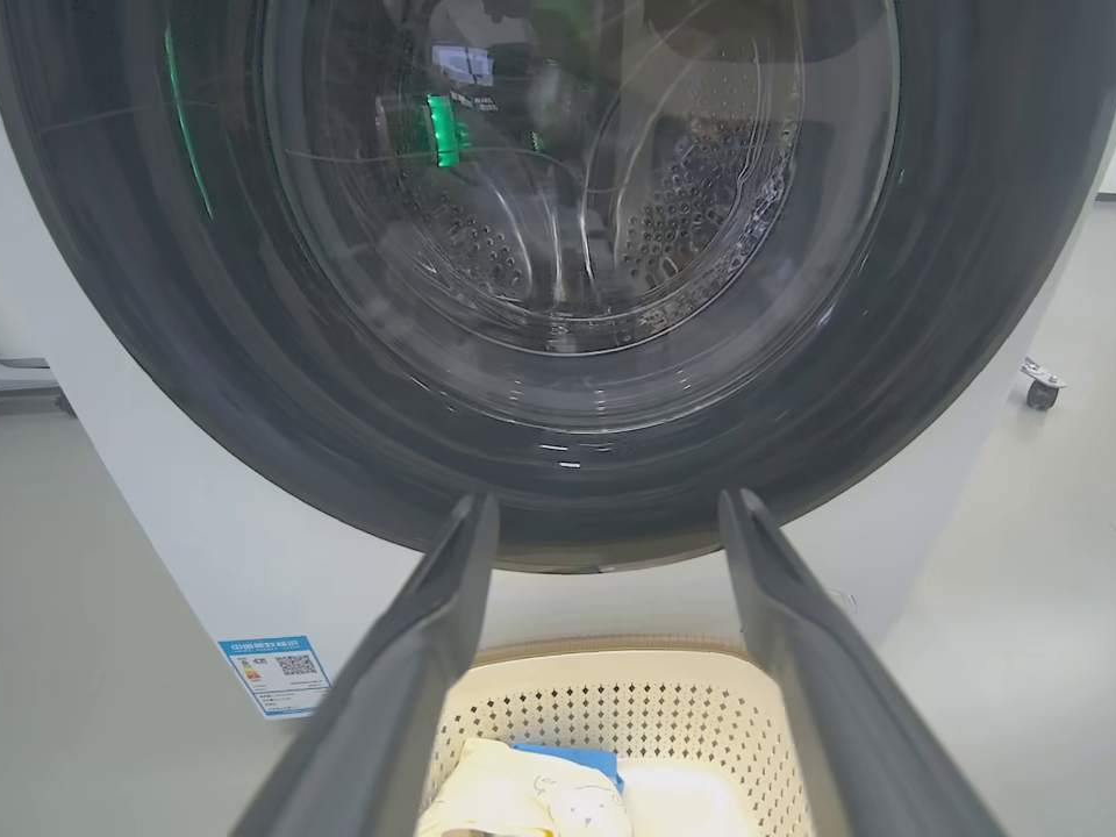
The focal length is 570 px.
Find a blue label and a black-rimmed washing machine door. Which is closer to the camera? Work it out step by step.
Blue label: at (277, 671), depth ≈ 46.2 cm
Black-rimmed washing machine door: at (205, 348), depth ≈ 27.8 cm
Depths: 27.8 < 46.2
Closer: black-rimmed washing machine door
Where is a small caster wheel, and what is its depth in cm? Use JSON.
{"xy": [1039, 391], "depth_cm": 104.5}
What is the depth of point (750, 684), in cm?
43.2
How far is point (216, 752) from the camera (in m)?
0.50
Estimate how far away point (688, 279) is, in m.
0.36
